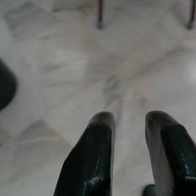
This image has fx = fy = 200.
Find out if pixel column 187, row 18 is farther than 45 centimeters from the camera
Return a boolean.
true

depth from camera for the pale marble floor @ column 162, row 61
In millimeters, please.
812 millimeters

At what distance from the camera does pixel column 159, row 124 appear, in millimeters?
75 millimeters

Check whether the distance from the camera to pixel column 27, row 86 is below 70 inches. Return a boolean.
true

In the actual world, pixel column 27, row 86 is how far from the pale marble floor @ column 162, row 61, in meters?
0.589 meters

